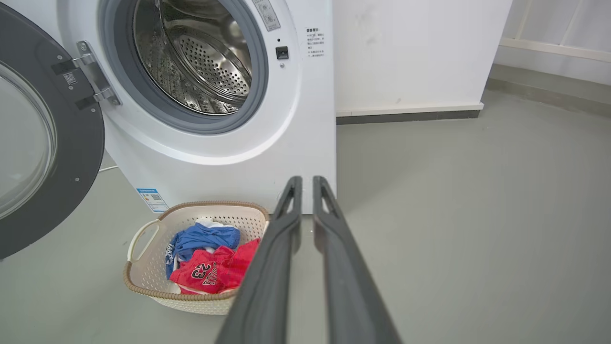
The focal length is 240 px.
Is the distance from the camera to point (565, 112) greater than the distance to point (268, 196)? Yes.
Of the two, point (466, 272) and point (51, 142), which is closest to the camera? Point (51, 142).
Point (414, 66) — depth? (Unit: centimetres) Looks like 97.4 centimetres.
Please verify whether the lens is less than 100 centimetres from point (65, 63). Yes.
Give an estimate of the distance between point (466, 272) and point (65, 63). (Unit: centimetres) About 98.0 centimetres.
